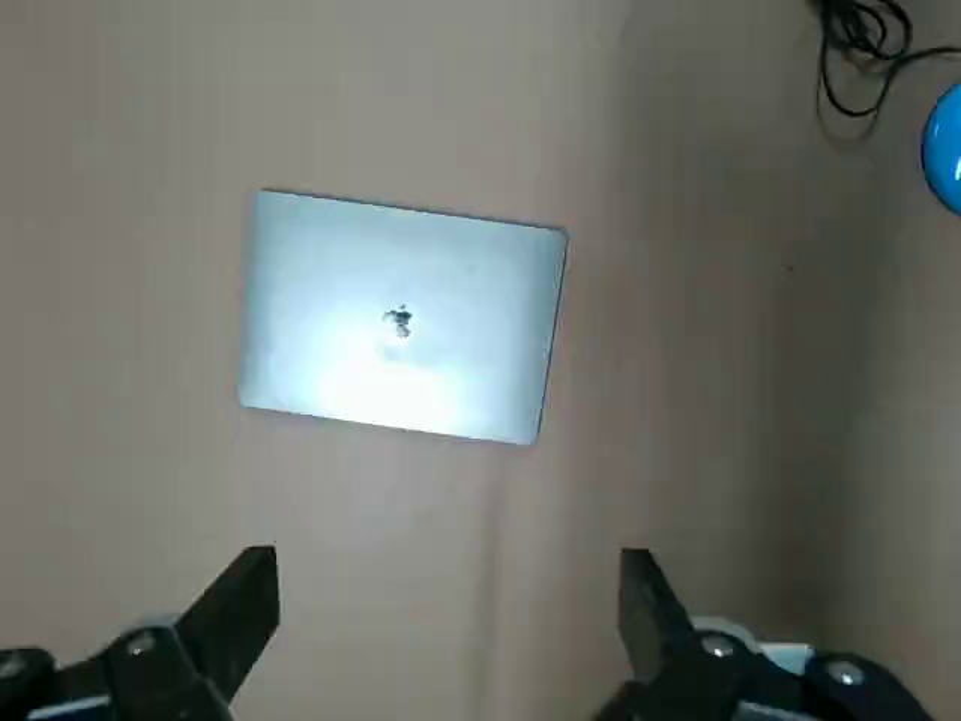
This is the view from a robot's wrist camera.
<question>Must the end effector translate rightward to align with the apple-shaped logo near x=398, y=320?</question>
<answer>No.</answer>
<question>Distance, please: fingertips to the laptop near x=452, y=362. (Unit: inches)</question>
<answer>Around 17.0in to the laptop near x=452, y=362.</answer>
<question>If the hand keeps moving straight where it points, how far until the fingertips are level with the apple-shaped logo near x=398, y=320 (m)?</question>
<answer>Close to 0.431m.</answer>
